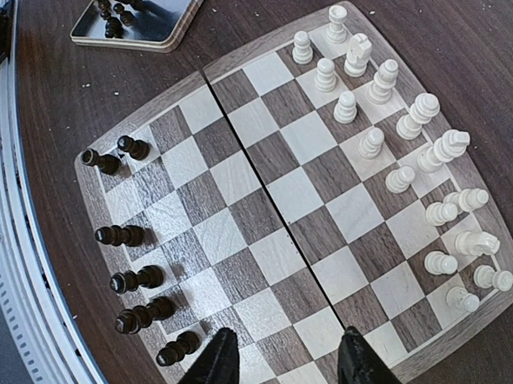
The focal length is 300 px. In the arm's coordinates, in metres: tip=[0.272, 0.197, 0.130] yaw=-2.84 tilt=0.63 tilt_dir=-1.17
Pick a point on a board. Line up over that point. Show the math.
Board: at (271, 168)
Going straight down, the gripper lands at: (298, 296)
Offset right in the image ≈ -0.016 m
Offset up in the image ≈ 0.087 m
Image right, in the arm's axes = (cos(yaw), sin(yaw)) = (cos(-2.84), sin(-2.84)) = (-0.955, -0.297)
Image up, in the arm's axes = (-sin(yaw), cos(yaw)) = (0.297, -0.955)
Move = offset right × image right + offset up × image up = -0.016 × (-0.955, -0.297) + 0.087 × (0.297, -0.955) = (0.041, -0.078) m
New position = tip + move = (0.272, 0.197) + (0.041, -0.078) = (0.313, 0.119) m
Length of the move = √(0.041² + (-0.078)²) = 0.088 m
Lined up already (within 0.02 m)? 0.088 ≥ 0.02, so no
